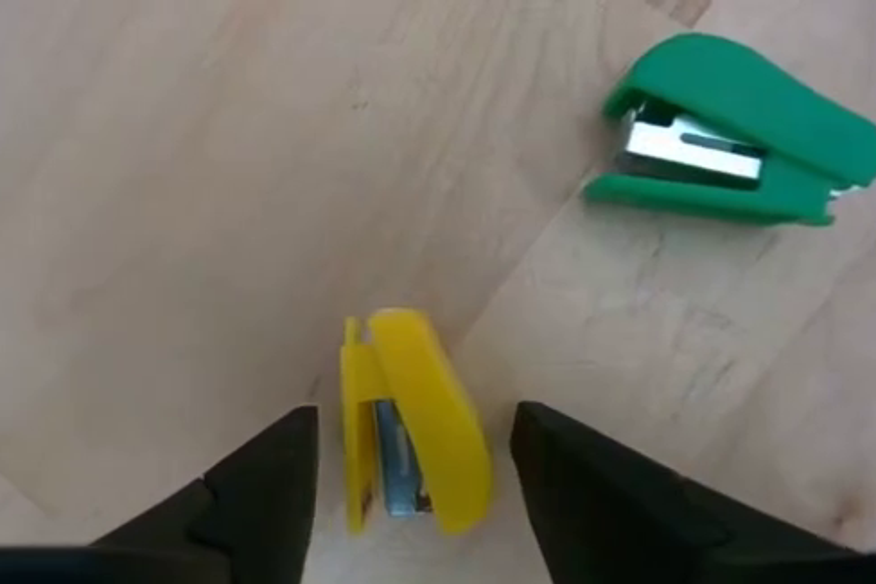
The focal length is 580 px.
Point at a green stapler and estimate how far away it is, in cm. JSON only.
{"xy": [735, 141], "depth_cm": 9.1}
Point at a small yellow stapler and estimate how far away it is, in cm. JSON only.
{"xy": [411, 451], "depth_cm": 9.9}
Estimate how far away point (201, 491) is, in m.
0.070
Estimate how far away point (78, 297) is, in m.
0.124
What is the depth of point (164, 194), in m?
0.121
